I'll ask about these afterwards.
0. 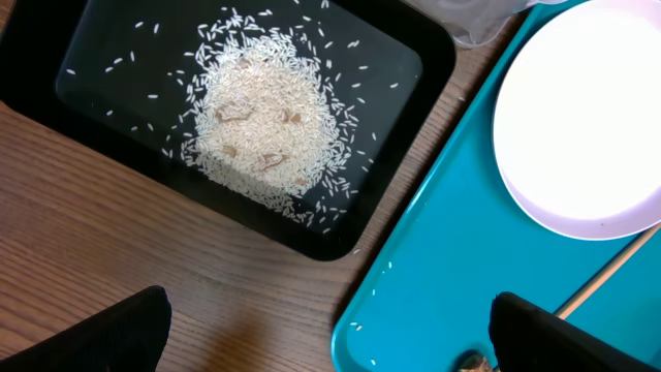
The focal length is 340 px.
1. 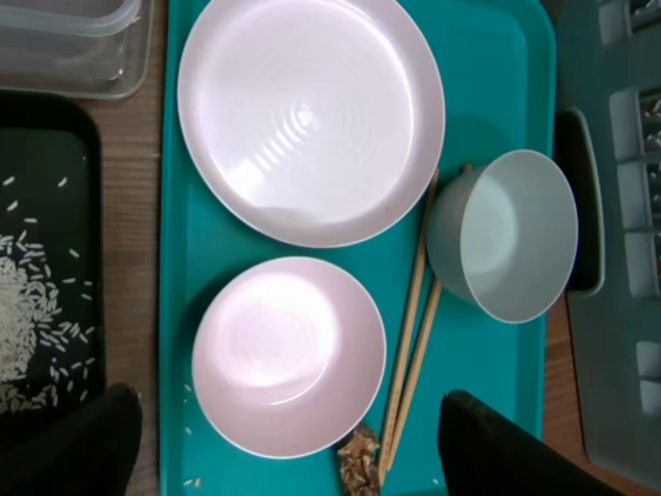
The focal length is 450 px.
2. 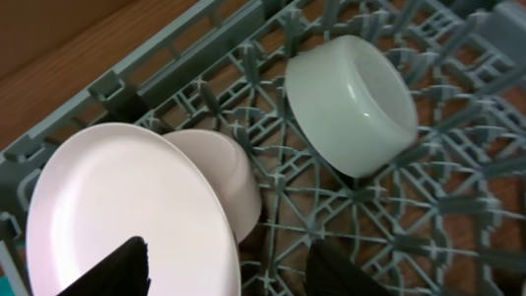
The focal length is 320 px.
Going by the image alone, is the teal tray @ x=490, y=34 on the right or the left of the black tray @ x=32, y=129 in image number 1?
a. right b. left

a. right

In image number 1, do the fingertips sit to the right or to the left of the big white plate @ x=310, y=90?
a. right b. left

b. left

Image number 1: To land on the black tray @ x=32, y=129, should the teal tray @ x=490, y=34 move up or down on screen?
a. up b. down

b. down

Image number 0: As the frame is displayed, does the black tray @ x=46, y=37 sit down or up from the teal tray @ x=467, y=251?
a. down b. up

b. up

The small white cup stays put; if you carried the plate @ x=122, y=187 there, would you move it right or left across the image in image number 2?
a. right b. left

a. right

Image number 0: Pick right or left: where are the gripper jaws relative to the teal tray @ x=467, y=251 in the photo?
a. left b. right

a. left

